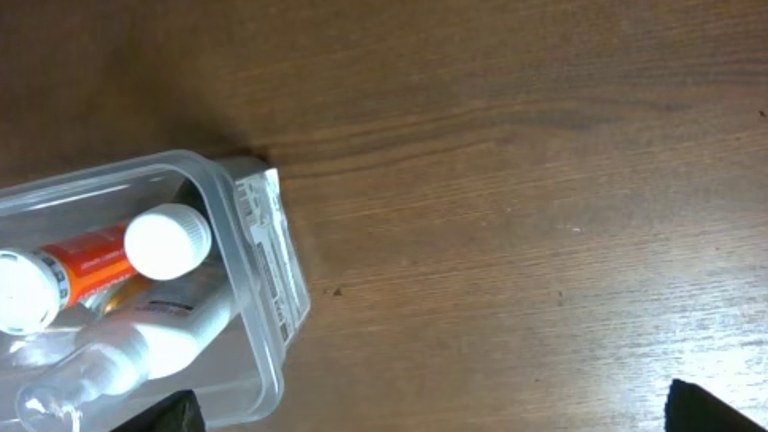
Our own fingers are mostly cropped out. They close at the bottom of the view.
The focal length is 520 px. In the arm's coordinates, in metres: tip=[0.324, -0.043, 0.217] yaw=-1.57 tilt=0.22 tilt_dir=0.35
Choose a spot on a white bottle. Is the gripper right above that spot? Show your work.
White bottle: pixel (149, 337)
Where the gripper would land: (445, 205)
Gap right in the image: about -0.135 m
Gap up in the image: about -0.047 m
Image right, in the arm's axes = (cos(yaw), sin(yaw)) = (cos(-1.57), sin(-1.57)) = (0.001, -1.000)
Image up, in the arm's axes = (-sin(yaw), cos(yaw)) = (1.000, 0.001)
Move = gap right * image right + gap up * image up = -0.135 * (0.001, -1.000) + (-0.047) * (1.000, 0.001) = (-0.047, 0.135) m
New position = tip + move = (0.324, -0.043) + (-0.047, 0.135) = (0.277, 0.092) m
Length of the move = sqrt((-0.047)^2 + 0.135^2) = 0.143 m
Lined up (within 0.02 m)? 0.143 >= 0.02, so no
